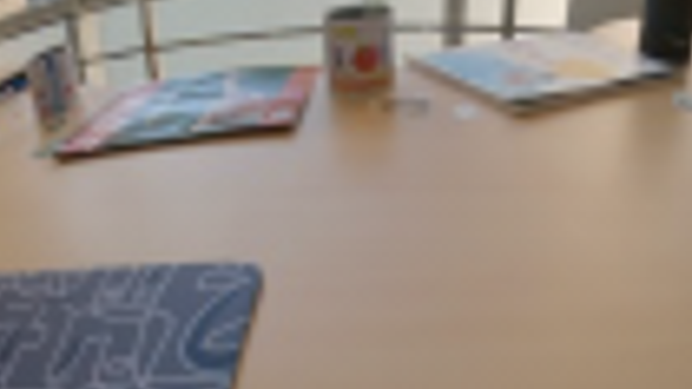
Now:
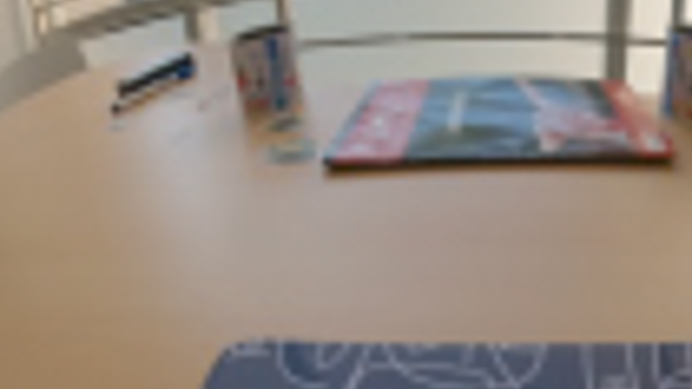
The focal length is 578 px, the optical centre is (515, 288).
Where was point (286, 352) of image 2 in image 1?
out of view
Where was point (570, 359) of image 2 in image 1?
[98, 277]
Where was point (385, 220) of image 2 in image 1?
[64, 193]
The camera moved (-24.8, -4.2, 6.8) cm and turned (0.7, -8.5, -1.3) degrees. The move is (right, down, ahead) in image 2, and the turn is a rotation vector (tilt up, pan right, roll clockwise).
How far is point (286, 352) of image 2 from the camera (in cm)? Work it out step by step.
Same point in image 1: out of view, so can't triangulate
Depth by eye ~ 27.3 cm
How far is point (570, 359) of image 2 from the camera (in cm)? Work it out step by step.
Same point in image 1: (98, 277)
Lens distortion: too large to triangulate
Depth by eye ~ 27.0 cm
